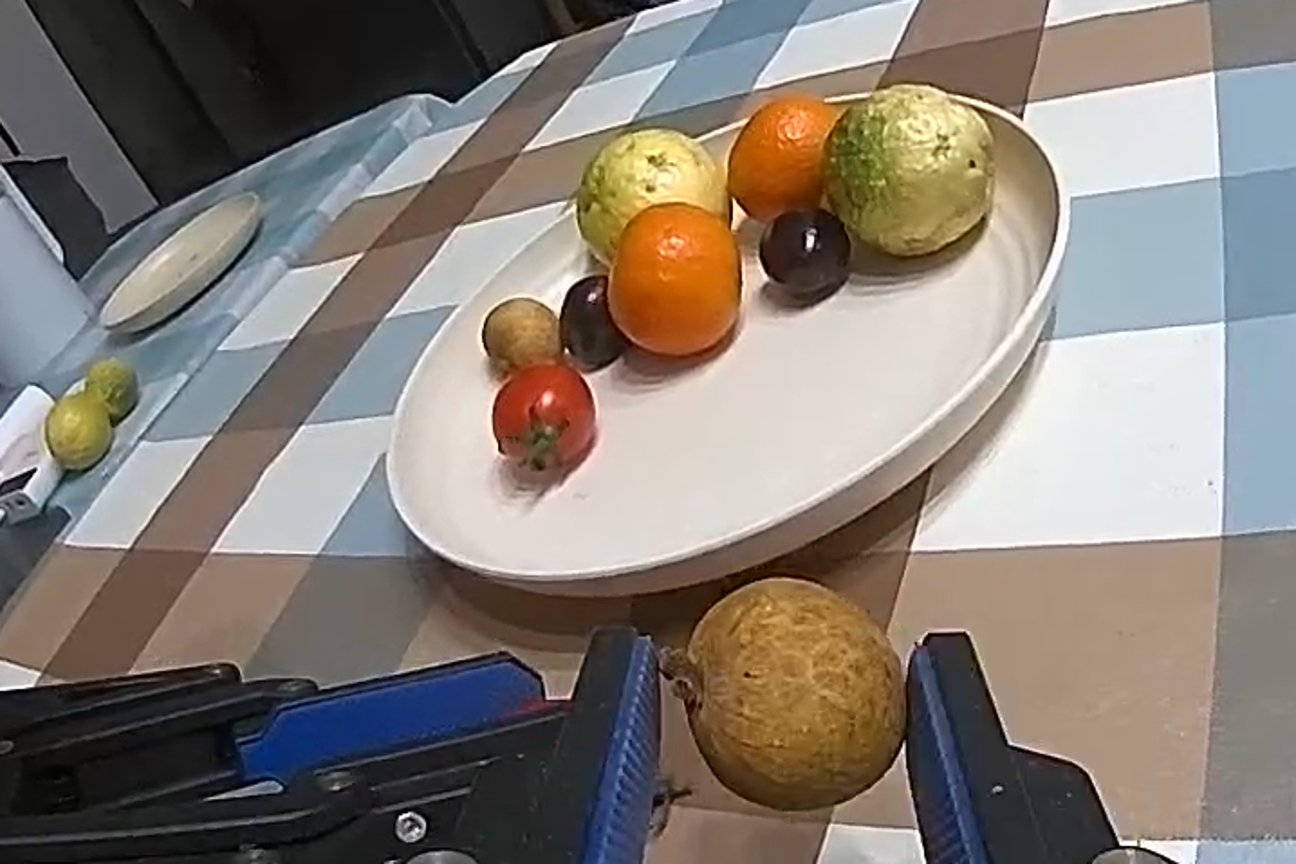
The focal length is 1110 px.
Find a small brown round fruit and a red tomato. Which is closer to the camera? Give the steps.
Small brown round fruit: pixel (791, 686), depth ≈ 11.8 cm
Red tomato: pixel (540, 410), depth ≈ 28.3 cm
Compare the depths: 11.8 < 28.3
Closer to the camera: small brown round fruit
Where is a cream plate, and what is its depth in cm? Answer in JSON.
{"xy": [219, 231], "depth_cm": 95.8}
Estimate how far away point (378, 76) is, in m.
2.21
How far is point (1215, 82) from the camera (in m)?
0.32
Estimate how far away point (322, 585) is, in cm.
31.1
